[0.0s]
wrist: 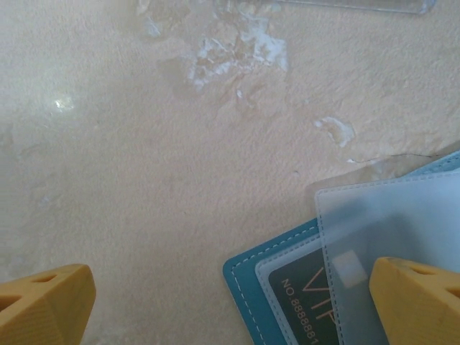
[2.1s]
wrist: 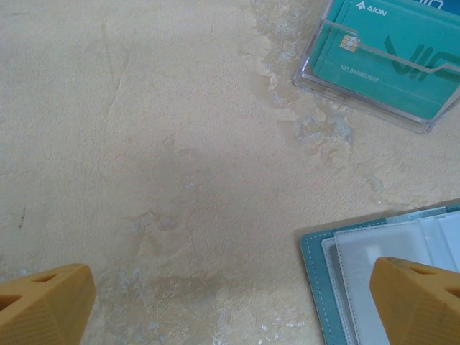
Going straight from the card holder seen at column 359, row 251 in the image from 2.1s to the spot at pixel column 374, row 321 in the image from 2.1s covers 40 millimeters.
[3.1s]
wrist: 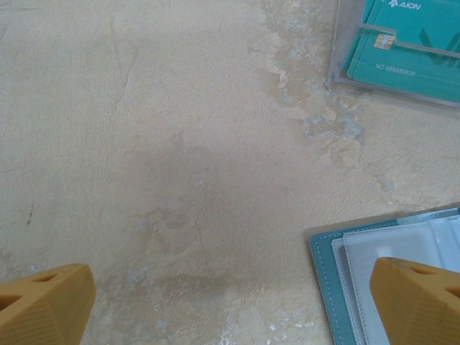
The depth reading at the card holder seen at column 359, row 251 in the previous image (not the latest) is 171 millimeters.
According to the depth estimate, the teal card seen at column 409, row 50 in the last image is 181 millimeters from the camera.
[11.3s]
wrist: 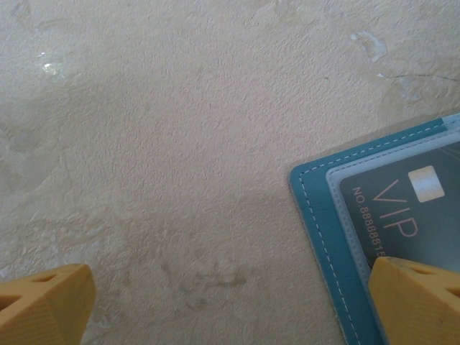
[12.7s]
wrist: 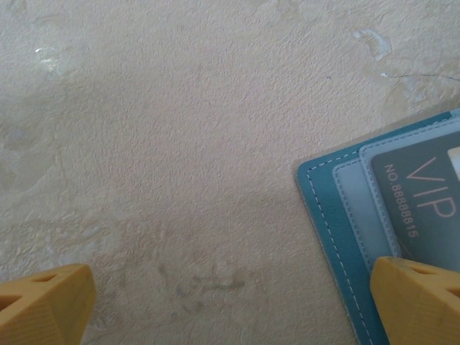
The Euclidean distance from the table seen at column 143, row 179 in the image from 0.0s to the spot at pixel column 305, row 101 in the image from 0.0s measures 72 millimeters.
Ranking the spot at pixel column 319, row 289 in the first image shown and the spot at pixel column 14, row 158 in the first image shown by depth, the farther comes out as the spot at pixel column 14, row 158 in the first image shown.
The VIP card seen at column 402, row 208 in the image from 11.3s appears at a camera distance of 94 millimeters.
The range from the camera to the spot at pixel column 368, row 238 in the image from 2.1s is 175 millimeters.
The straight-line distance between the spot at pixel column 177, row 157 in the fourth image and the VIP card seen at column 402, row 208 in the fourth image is 82 millimeters.
